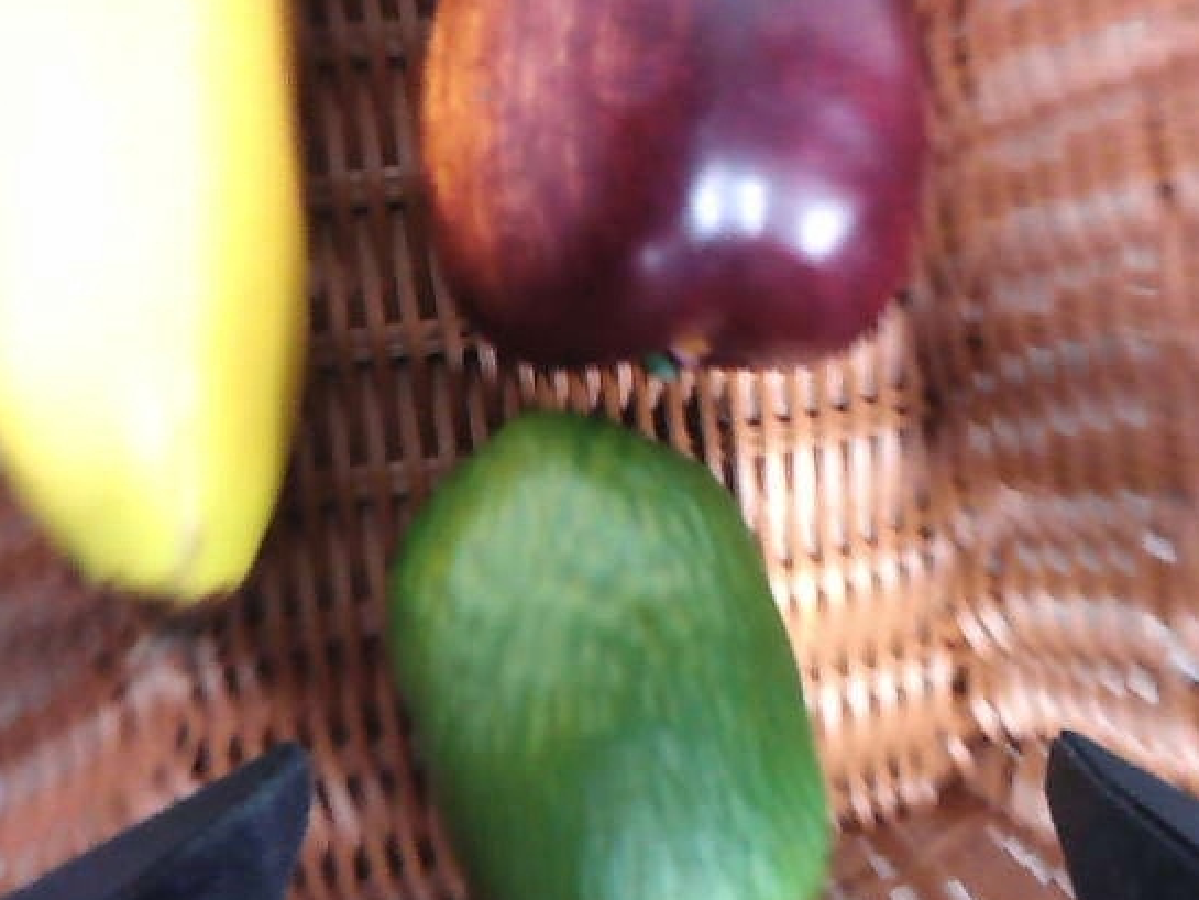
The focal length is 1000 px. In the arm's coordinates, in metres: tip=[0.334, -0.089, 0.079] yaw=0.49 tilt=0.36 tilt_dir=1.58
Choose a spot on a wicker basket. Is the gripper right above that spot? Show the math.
Wicker basket: at (1107, 436)
Spot straight below the gripper: (691, 765)
Gap right in the image ≈ 0.066 m
Gap up in the image ≈ 0.042 m
Image right, in the arm's axes = (cos(yaw), sin(yaw)) = (cos(0.49), sin(0.49)) = (0.882, 0.471)
Image up, in the arm's axes = (-sin(yaw), cos(yaw)) = (-0.471, 0.882)
Move = gap right × image right + gap up × image up = 0.066 × (0.882, 0.471) + 0.042 × (-0.471, 0.882) = (0.038, 0.068) m
Target = tip + move = (0.334, -0.089) + (0.038, 0.068) = (0.372, -0.021) m
Length of the move = √(0.038² + 0.068²) = 0.078 m
Lined up (within 0.02 m)? 0.078 ≥ 0.02, so no
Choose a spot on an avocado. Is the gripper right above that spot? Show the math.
Avocado: at (612, 709)
Spot straight below the gripper: (691, 765)
Gap right in the image ≈ -0.009 m
Gap up in the image ≈ 0.008 m
Image right, in the arm's axes = (cos(yaw), sin(yaw)) = (cos(0.49), sin(0.49)) = (0.882, 0.471)
Image up, in the arm's axes = (-sin(yaw), cos(yaw)) = (-0.471, 0.882)
Move = gap right × image right + gap up × image up = -0.009 × (0.882, 0.471) + 0.008 × (-0.471, 0.882) = (-0.012, 0.003) m
Target = tip + move = (0.334, -0.089) + (-0.012, 0.003) = (0.322, -0.086) m
Length of the move = √((-0.012)² + 0.003²) = 0.012 m
Lined up (within 0.02 m)? 0.012 < 0.02, so yes
